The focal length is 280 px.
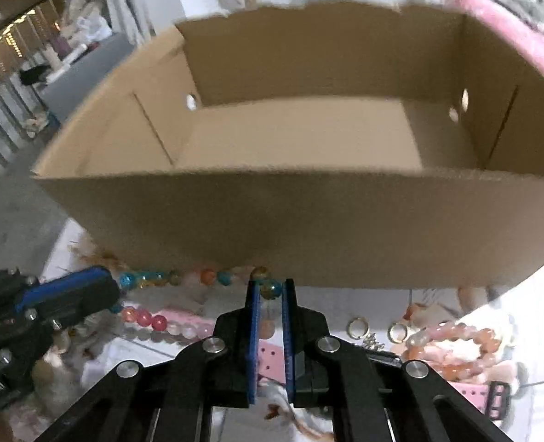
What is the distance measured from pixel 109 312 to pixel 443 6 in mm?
361

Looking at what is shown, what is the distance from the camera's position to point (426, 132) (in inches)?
8.54

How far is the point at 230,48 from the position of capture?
228mm

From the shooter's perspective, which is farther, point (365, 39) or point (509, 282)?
point (365, 39)

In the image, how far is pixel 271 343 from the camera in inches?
5.52

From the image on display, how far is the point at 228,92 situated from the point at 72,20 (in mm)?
1822

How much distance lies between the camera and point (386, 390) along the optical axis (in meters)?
0.065

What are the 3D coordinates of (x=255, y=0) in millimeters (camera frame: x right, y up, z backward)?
(-117, 1498, -1496)

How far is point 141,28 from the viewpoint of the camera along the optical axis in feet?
4.348

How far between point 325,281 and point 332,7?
21.4 cm

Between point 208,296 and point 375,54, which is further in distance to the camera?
point 375,54

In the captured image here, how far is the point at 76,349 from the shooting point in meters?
0.157

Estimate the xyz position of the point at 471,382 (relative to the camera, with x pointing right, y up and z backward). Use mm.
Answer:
(109, -89, -107)

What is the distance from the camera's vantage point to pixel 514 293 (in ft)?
0.419

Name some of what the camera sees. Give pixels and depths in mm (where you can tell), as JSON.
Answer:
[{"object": "cardboard box", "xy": [359, 232], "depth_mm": 94}, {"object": "pink bracelet", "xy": [455, 351]}, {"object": "bead necklace", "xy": [193, 276]}]

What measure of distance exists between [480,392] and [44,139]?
2216 millimetres

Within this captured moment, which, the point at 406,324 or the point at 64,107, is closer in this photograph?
the point at 406,324

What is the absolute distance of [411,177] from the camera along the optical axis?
0.067 meters
